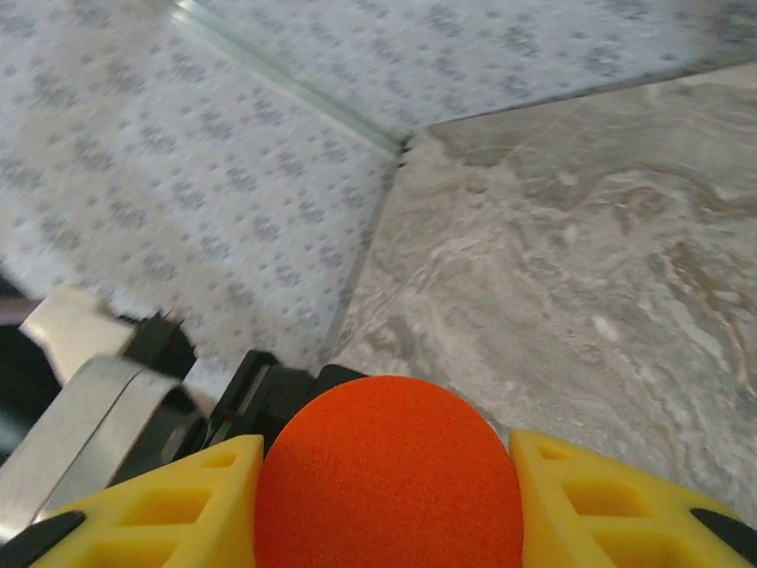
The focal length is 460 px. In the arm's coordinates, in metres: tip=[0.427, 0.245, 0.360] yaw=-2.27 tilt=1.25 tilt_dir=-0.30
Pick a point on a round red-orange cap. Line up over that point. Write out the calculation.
Round red-orange cap: at (387, 473)
Where the gripper would land: (385, 459)
Gap right in the image ≈ 0.009 m
Gap up in the image ≈ -0.005 m
Image right, in the arm's axes = (cos(yaw), sin(yaw)) = (cos(-2.27), sin(-2.27)) = (-0.644, -0.765)
Image up, in the arm's axes = (-sin(yaw), cos(yaw)) = (0.765, -0.644)
Move = gap right × image right + gap up × image up = 0.009 × (-0.644, -0.765) + (-0.005) × (0.765, -0.644) = (-0.010, -0.004) m
Goal = tip + move = (0.427, 0.245) + (-0.010, -0.004) = (0.417, 0.241) m
Distance to move = √((-0.010)² + (-0.004)²) = 0.011 m
Lined up already (within 0.02 m)? 0.011 < 0.02, so yes
